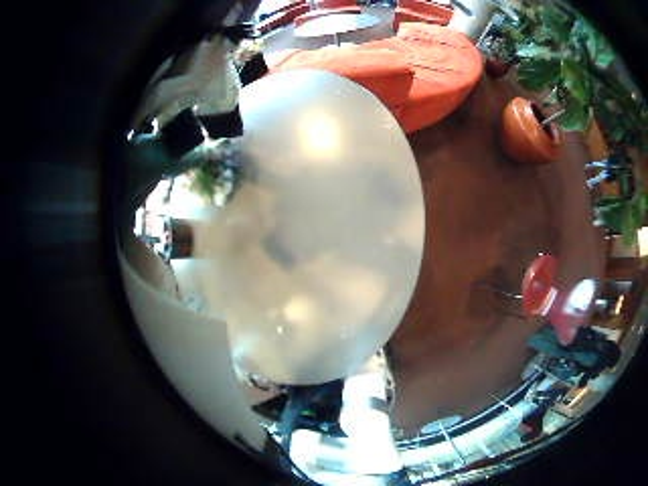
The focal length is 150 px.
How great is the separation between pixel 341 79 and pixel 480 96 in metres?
1.911

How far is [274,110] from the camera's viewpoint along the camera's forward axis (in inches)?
10.94

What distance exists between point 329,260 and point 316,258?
2.3 centimetres

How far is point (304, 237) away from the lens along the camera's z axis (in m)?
0.255

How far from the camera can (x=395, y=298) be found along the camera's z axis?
0.260 m

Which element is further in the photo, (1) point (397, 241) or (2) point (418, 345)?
(2) point (418, 345)

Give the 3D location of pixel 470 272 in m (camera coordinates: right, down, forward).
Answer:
(0.655, 0.468, 1.084)

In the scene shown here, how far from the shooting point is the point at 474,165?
3.923 feet

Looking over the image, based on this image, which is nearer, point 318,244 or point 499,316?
point 318,244

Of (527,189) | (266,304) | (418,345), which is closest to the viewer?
(266,304)

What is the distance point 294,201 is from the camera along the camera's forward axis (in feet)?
0.854

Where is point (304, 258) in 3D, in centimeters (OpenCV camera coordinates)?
(-15.4, 8.1, 25.0)

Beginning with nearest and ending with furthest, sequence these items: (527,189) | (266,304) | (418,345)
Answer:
(266,304)
(418,345)
(527,189)

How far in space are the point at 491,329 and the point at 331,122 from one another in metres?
1.848

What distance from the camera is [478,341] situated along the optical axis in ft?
3.317

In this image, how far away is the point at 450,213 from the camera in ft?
3.676

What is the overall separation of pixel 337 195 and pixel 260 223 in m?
0.173

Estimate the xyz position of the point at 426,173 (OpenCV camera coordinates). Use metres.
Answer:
(0.288, -0.318, 1.138)

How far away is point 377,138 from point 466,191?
1.087 m

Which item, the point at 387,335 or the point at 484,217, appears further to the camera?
the point at 484,217

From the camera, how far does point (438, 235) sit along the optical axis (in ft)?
3.581

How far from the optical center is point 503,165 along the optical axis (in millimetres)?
1234

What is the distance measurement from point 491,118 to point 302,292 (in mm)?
2051
